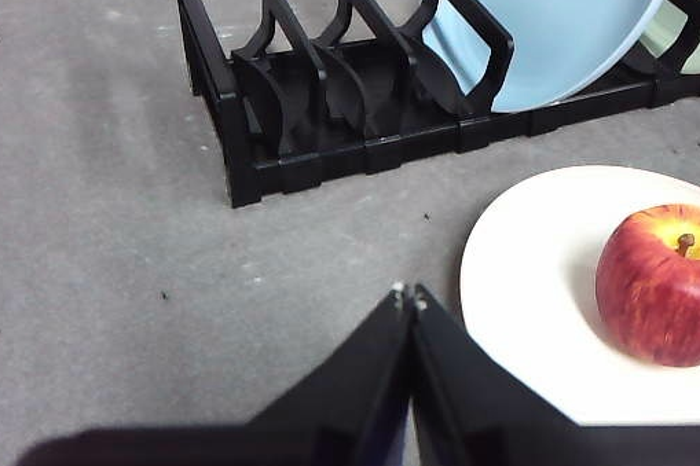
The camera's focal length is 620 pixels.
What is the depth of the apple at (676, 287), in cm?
29.3
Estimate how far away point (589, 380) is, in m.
0.295
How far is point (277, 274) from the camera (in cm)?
32.5
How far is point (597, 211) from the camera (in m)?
0.376
